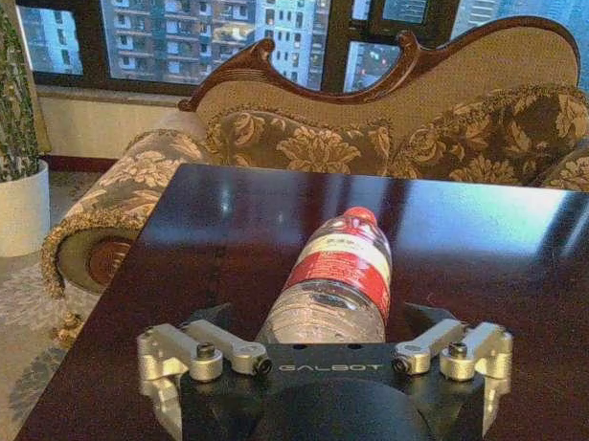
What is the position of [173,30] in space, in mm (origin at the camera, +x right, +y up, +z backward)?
(-580, 916, -1818)

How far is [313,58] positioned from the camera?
6.356ft

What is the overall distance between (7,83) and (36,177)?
0.320 meters

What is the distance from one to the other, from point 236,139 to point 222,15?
3.131ft

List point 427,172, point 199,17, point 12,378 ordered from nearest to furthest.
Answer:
1. point 12,378
2. point 427,172
3. point 199,17

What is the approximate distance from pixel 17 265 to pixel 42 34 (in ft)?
3.750

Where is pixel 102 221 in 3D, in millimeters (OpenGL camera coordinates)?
(-377, -2, -744)

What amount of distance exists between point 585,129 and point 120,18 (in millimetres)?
1977

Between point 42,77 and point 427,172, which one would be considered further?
point 42,77

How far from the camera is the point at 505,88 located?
129.8 cm

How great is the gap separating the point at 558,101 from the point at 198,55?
1560mm

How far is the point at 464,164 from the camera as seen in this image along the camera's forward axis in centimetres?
128.6

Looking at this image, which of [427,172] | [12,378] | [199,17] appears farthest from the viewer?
[199,17]

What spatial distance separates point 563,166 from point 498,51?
520 millimetres

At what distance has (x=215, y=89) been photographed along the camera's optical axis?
1.373 meters

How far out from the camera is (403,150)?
130.8cm

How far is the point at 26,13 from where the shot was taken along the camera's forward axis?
5.650ft

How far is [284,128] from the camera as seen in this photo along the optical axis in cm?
124.5

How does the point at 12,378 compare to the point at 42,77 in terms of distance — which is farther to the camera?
the point at 42,77

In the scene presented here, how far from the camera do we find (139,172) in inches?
34.94

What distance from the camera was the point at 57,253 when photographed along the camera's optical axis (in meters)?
0.772

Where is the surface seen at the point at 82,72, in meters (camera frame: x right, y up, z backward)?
(-1.038, 0.728, -1.857)

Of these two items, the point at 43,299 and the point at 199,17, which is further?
the point at 199,17
